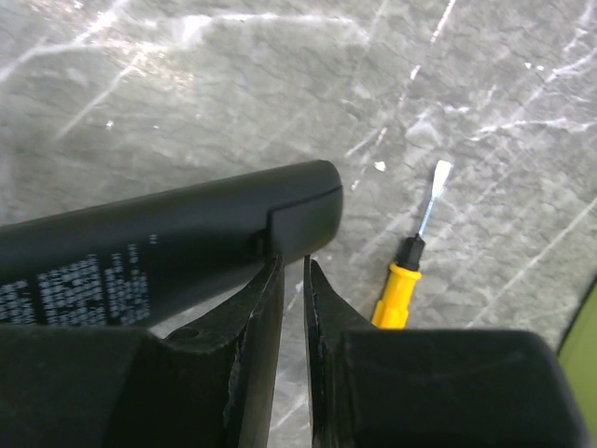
Need the closer of the spot at (515,83) and the spot at (23,49) to the camera.
Answer:
The spot at (23,49)
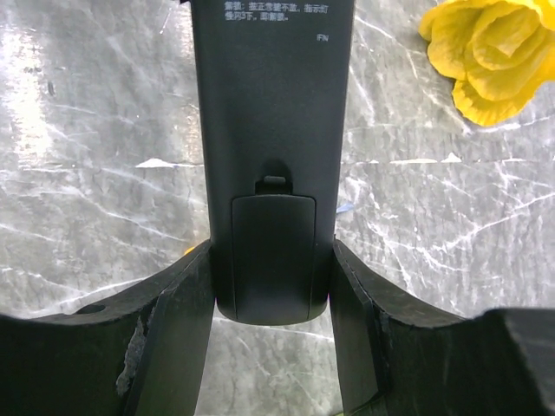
Need the closer of the spot at (293,47) and the spot at (106,238) to the camera.
Answer:
The spot at (293,47)
